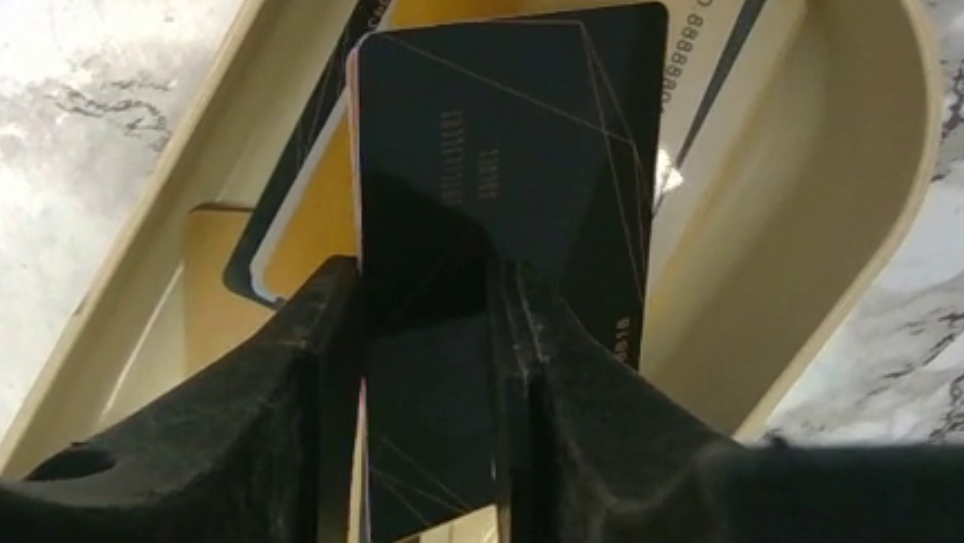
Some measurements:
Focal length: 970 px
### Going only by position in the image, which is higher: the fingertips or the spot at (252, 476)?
The fingertips.

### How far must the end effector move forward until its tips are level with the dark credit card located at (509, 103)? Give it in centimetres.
1.8 centimetres.

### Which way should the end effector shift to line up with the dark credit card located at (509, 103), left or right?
Right.

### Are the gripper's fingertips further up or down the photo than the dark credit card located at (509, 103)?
Down.

